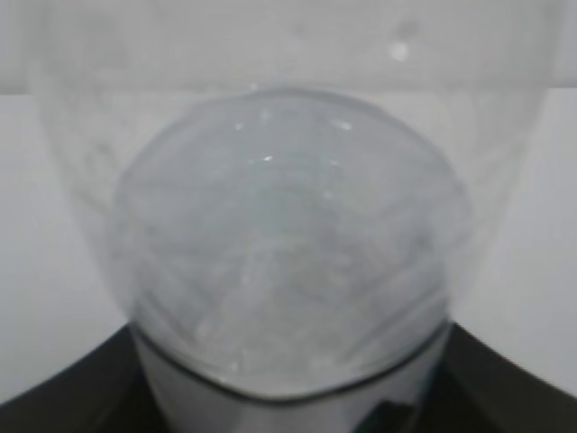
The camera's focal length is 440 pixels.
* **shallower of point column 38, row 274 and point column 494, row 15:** Point column 38, row 274.
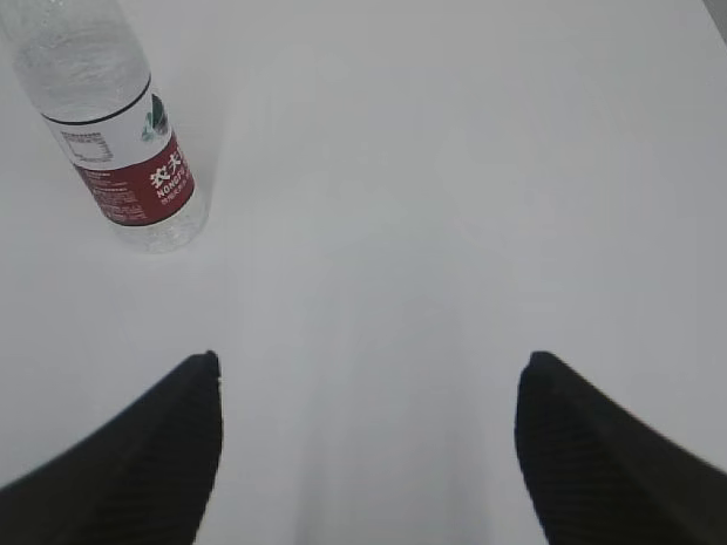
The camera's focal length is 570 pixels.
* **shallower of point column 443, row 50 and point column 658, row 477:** Point column 658, row 477.
